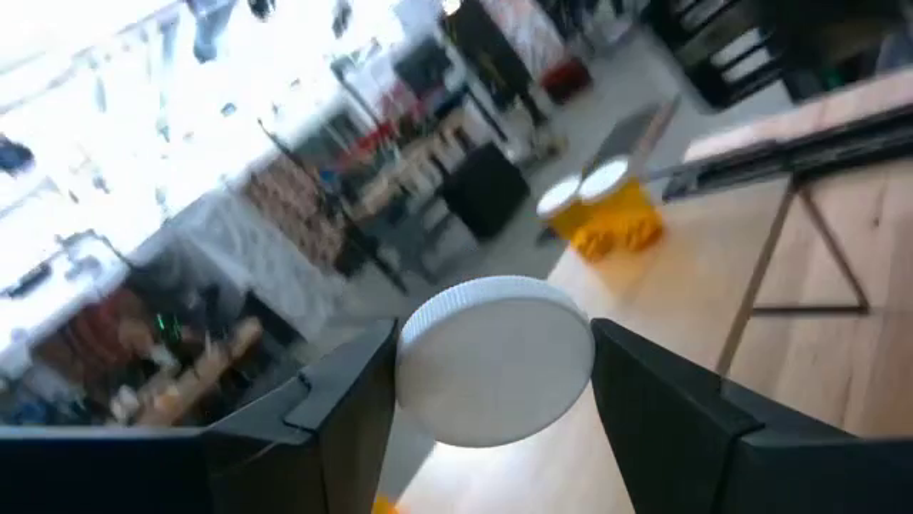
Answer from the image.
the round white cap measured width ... 1.6 inches
